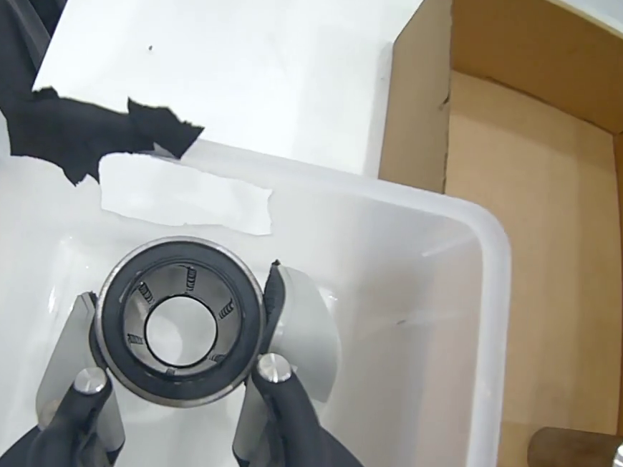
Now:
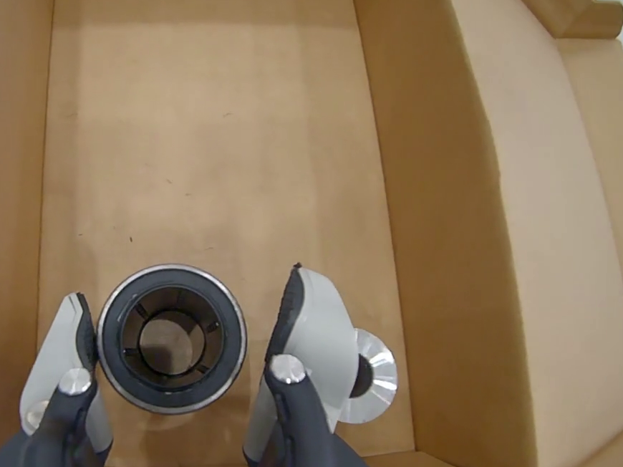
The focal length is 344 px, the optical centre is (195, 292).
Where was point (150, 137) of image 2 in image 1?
hidden
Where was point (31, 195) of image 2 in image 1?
hidden
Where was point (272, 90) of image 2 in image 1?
[557, 209]
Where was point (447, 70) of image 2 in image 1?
out of view
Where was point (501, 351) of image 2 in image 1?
out of view
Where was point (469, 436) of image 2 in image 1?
out of view
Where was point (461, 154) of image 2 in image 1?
out of view
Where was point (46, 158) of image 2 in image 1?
hidden
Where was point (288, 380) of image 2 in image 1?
on the gripper
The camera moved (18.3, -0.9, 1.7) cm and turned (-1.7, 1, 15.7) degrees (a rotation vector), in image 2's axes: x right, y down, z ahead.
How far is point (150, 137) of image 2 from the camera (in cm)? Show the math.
In image 1: hidden, so can't triangulate
Depth by eye ≈ 20.3 cm
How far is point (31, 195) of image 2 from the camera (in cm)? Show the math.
In image 1: hidden, so can't triangulate
Depth by eye ≈ 17.8 cm
